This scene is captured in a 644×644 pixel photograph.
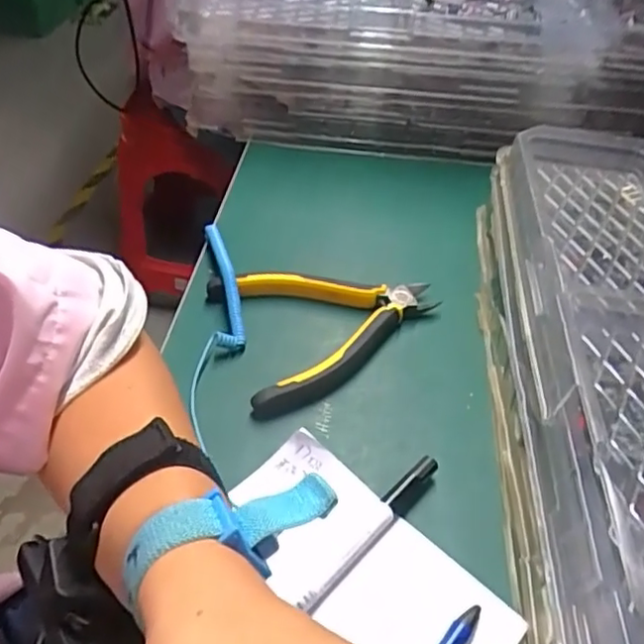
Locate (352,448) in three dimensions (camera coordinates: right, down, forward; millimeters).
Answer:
(17, 70, 353)

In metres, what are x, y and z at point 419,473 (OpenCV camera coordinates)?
(0.050, 0.078, 0.327)

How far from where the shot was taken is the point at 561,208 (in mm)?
436

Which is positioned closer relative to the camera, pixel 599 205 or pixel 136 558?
pixel 136 558

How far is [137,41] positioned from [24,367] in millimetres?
1083

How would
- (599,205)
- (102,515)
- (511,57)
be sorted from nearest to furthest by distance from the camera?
(102,515) < (599,205) < (511,57)

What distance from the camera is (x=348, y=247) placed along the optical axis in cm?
70.2

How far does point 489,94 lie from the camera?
0.55 meters

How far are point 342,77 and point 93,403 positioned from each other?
1.282 ft

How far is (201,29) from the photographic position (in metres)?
0.58

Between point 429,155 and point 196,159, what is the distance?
28.36 inches

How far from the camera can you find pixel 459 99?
558 mm

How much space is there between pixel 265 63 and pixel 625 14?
1.067 ft

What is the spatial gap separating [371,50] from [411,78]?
4.3 cm

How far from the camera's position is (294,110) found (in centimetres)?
58.1

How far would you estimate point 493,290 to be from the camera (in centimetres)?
44.1

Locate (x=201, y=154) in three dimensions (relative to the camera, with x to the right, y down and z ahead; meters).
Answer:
(-0.226, -0.316, 1.192)

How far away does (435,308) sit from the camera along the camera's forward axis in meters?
0.43

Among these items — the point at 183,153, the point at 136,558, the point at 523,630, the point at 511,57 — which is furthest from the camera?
the point at 183,153

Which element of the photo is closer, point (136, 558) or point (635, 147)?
point (136, 558)

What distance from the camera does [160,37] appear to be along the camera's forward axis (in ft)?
3.50

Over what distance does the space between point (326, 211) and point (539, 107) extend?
0.23 meters

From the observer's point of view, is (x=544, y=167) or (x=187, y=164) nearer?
(x=544, y=167)
